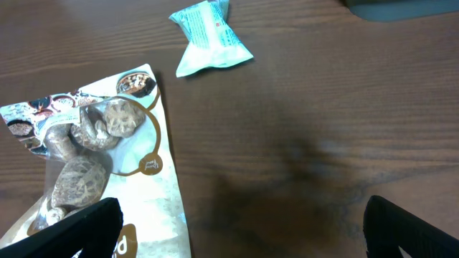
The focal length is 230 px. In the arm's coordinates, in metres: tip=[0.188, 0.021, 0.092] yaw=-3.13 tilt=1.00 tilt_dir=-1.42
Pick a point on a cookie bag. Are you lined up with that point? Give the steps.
Cookie bag: pixel (217, 50)
Where the gripper would land, going straight down: (258, 237)
Gap right in the picture ≈ -0.032 m
Gap up in the picture ≈ 0.186 m
Picture right, in the arm's axes = (cos(yaw), sin(yaw)) = (cos(-3.13), sin(-3.13)) = (-1.000, -0.012)
Picture up, in the arm's axes = (-sin(yaw), cos(yaw)) = (0.012, -1.000)
Move = gap right · picture right + gap up · picture up = -0.032 · (-1.000, -0.012) + 0.186 · (0.012, -1.000) = (0.034, -0.186) m
Goal = tip + move = (0.188, 0.021) + (0.034, -0.186) = (0.222, -0.165) m
Length of the move = √(0.034² + (-0.186)²) = 0.189 m
Lined up (within 0.02 m)? 0.189 ≥ 0.02, so no
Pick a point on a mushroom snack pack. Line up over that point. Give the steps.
Mushroom snack pack: pixel (93, 128)
Where the gripper would land, going straight down: (258, 237)
Gap right in the picture ≈ -0.154 m
Gap up in the picture ≈ 0.097 m
Picture right, in the arm's axes = (cos(yaw), sin(yaw)) = (cos(-3.13), sin(-3.13)) = (-1.000, -0.012)
Picture up, in the arm's axes = (-sin(yaw), cos(yaw)) = (0.012, -1.000)
Move = gap right · picture right + gap up · picture up = -0.154 · (-1.000, -0.012) + 0.097 · (0.012, -1.000) = (0.155, -0.095) m
Goal = tip + move = (0.188, 0.021) + (0.155, -0.095) = (0.343, -0.074) m
Length of the move = √(0.155² + (-0.095)²) = 0.182 m
Lined up before the move (within 0.02 m)? 0.182 ≥ 0.02, so no
